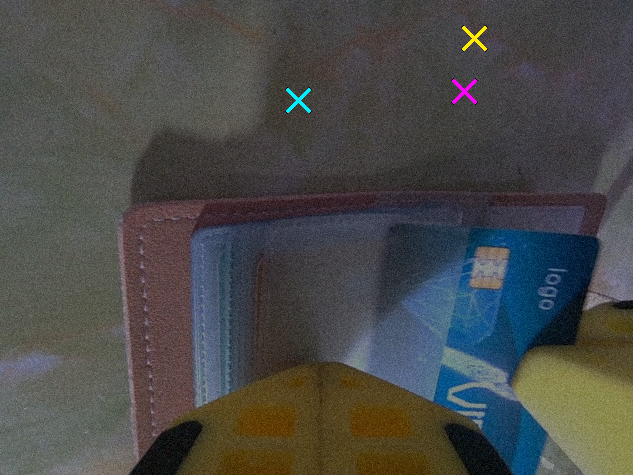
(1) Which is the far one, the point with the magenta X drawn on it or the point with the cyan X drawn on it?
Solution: point with the magenta X drawn on it
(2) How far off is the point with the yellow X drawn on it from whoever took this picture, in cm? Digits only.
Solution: 10.4
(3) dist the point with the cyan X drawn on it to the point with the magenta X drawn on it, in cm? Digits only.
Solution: 5.3
